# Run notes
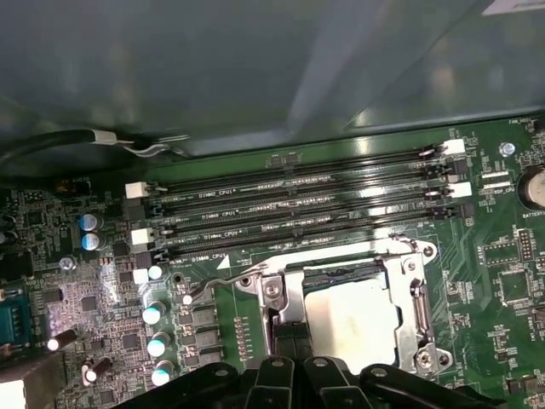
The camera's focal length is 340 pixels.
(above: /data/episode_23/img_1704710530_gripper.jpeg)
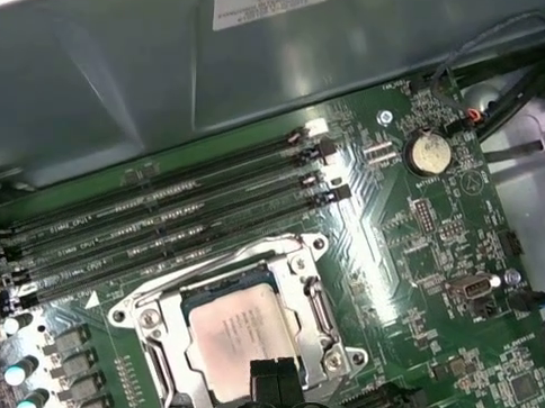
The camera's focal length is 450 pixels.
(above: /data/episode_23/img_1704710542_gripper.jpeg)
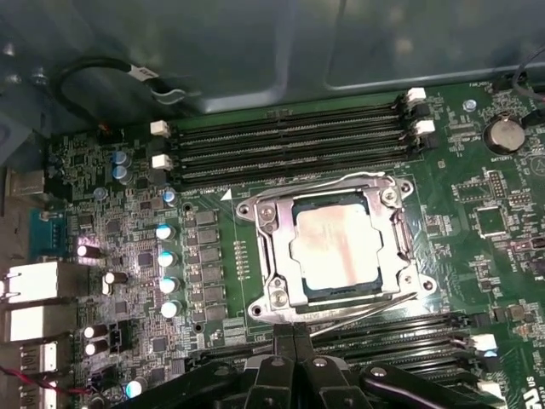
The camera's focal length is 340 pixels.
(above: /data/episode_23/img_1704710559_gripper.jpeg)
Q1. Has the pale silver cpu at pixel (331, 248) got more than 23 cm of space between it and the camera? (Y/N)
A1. N

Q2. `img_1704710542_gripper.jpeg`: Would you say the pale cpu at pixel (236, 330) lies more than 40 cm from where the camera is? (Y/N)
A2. N

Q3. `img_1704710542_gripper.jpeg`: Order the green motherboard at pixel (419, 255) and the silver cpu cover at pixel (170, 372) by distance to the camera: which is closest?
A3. Of the two, the green motherboard at pixel (419, 255) and the silver cpu cover at pixel (170, 372), the one nearest the camera is the silver cpu cover.

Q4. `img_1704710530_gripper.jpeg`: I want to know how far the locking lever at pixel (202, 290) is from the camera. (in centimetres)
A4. From the lens, the locking lever at pixel (202, 290) is about 15.7 cm away.

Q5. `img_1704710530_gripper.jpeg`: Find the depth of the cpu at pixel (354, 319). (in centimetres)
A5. From where the picture was taken, the cpu at pixel (354, 319) is about 16.1 cm away.

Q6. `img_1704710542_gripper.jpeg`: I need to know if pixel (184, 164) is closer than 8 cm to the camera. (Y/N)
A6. N

